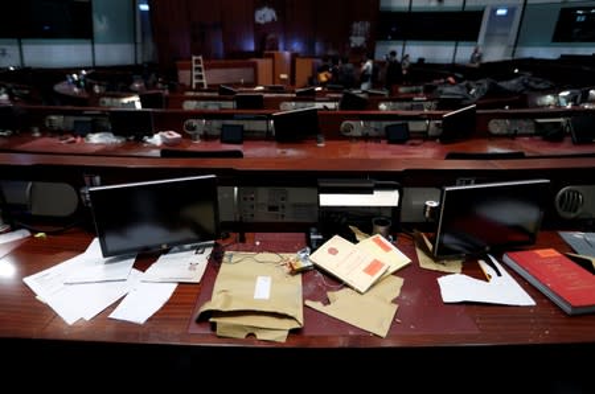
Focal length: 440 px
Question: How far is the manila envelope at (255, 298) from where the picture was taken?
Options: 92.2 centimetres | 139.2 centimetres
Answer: 139.2 centimetres

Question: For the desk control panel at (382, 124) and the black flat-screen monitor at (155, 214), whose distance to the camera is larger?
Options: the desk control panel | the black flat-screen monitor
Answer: the desk control panel

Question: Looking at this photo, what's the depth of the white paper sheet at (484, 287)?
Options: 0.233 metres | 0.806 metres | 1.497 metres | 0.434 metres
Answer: 1.497 metres

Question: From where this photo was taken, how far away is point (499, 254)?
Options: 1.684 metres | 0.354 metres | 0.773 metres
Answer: 1.684 metres

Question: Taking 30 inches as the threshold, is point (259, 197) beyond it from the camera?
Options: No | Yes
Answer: Yes

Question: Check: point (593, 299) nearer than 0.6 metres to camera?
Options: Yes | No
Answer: No

